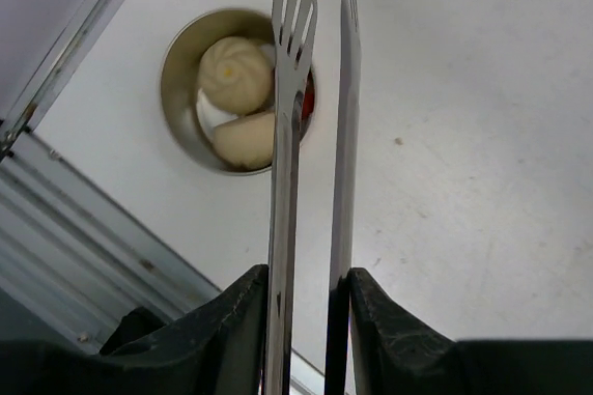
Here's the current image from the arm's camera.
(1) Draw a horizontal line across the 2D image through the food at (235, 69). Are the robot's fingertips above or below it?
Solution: below
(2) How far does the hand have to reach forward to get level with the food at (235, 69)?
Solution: 208 millimeters
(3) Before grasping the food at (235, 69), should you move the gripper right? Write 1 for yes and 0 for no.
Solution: 0
